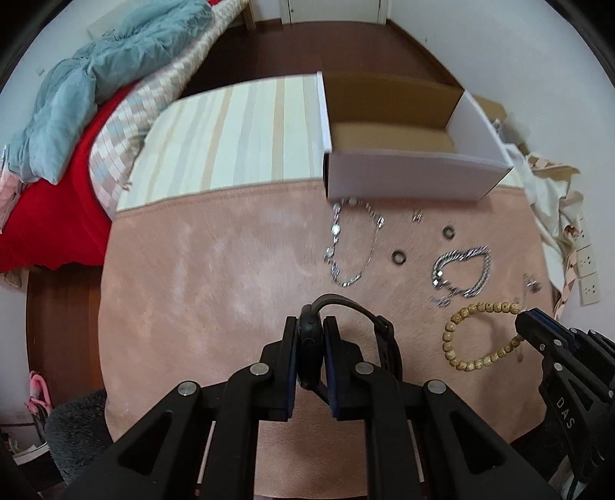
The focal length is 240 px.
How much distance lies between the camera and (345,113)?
242 mm

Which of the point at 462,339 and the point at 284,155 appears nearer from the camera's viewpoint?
the point at 462,339

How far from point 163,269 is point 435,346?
10.89 inches

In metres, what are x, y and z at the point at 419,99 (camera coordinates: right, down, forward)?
(0.132, -0.192, 0.209)

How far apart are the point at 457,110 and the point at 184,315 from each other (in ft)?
1.272

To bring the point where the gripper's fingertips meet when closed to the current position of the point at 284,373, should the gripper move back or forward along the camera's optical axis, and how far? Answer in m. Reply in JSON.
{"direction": "back", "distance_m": 0.057}

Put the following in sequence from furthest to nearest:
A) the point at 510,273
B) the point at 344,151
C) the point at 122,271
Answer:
the point at 122,271 > the point at 510,273 > the point at 344,151

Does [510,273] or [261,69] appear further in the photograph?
[261,69]

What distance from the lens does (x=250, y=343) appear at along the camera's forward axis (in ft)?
0.625

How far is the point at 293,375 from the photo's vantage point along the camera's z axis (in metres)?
0.076

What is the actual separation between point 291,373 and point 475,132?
0.951 feet

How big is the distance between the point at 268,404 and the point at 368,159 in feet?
0.563

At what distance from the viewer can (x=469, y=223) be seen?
21.0cm

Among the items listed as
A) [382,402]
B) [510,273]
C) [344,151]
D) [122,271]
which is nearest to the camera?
[382,402]

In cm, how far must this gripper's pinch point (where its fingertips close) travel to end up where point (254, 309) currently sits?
8.4

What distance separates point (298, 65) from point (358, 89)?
118.5 centimetres

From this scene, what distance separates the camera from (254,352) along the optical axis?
18.8 centimetres

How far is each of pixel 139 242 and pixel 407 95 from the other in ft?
1.171

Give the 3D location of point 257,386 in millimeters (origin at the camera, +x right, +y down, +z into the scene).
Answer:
(-16, 40, 66)

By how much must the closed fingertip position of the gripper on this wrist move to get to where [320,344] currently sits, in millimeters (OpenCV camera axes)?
(5, 0, -35)

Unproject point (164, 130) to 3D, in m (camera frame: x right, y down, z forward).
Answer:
(-0.227, -0.205, 0.276)

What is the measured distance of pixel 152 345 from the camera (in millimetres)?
190

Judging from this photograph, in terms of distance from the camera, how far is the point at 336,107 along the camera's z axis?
9.28 inches

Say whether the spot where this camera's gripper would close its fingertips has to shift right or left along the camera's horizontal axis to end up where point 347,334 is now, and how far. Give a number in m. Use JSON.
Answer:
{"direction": "right", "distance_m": 0.032}

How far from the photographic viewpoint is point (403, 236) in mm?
210

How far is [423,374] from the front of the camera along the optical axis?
0.174 metres
